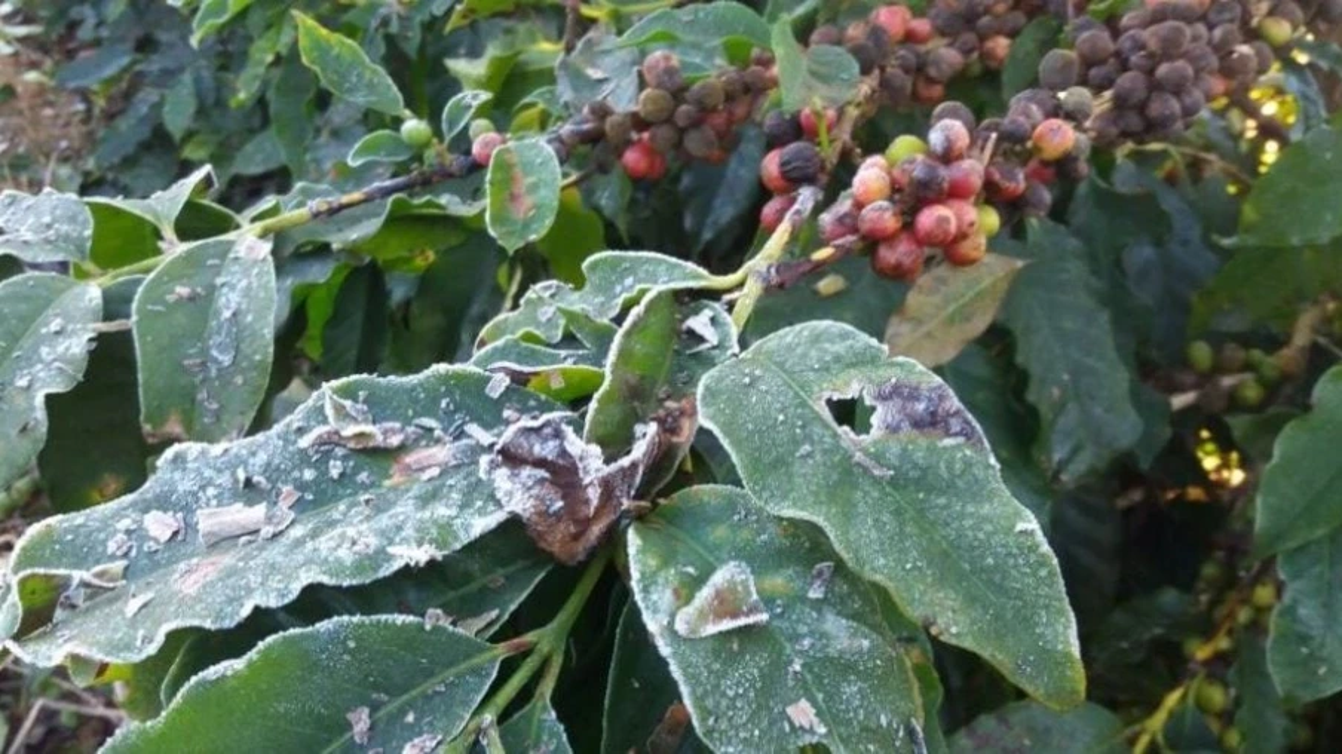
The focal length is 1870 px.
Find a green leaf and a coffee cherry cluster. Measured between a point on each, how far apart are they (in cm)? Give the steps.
Green leaf: at (898, 494), depth ≈ 45.9 cm
Coffee cherry cluster: at (683, 115), depth ≈ 68.5 cm
Offset in the image plane ≈ 13.5 cm
Depth offset = 68.5 − 45.9 = 22.6 cm
Total distance = √(offset in the image plane² + depth offset²) = √(13.5² + 22.6²) = 26.3 cm
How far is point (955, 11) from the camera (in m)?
0.727
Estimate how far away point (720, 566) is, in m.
0.457
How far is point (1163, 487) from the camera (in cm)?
94.4
